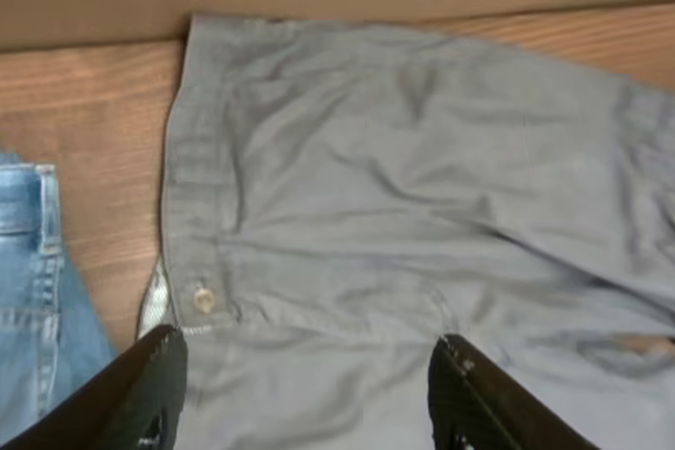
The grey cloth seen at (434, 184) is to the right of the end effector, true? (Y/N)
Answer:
Y
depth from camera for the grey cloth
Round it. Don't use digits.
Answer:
forty-five centimetres
